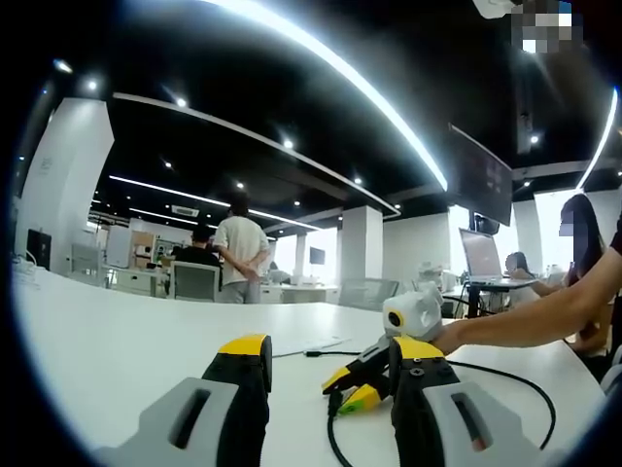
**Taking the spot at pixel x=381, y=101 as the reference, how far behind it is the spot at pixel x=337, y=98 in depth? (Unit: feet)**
1.2

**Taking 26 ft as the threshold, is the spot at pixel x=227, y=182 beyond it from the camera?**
No

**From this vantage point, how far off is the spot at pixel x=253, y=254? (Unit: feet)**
5.4

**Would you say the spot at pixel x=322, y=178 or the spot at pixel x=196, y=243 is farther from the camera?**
spot at pixel x=322, y=178

